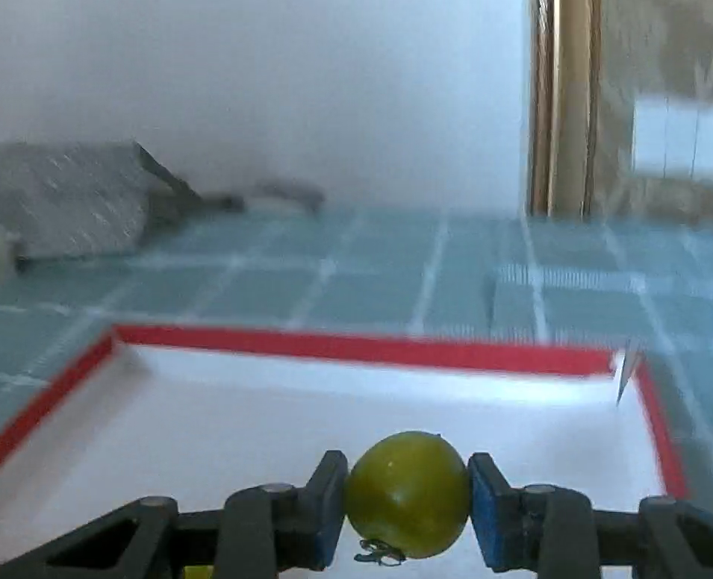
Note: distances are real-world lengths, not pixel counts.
| line length pixel 238,461 to pixel 429,440 | 163 mm. |
| line length pixel 492,503 to pixel 597,62 | 638 mm. |
| line length pixel 238,553 to pixel 464,484 | 67 mm. |
| farthest of pixel 492,503 and pixel 238,553 | Pixel 492,503. |
| distance camera to pixel 429,440 | 128 mm. |
